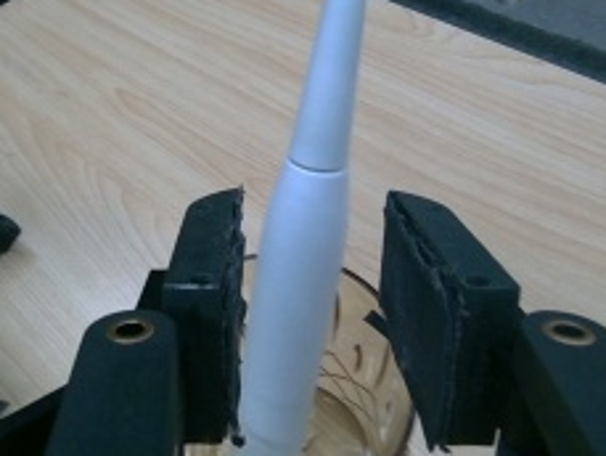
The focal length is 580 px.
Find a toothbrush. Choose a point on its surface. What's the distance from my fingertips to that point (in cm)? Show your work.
Where the fingertips would meet: at (308, 245), depth ≈ 11.2 cm
Toothbrush: at (305, 221), depth ≈ 14.1 cm
Forward = object depth − fingertip depth = 14.1 − 11.2 = 2.9 cm
Right of the fingertips ≈ 0.2 cm
Down from the fingertips ≈ -0.4 cm
Straight-line distance = √(forward² + right² + down²) = √(2.9² + 0.2² + (-0.4)²) = 2.9 cm
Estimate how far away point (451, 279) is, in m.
0.08
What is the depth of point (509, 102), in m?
0.34
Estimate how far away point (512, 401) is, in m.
0.07
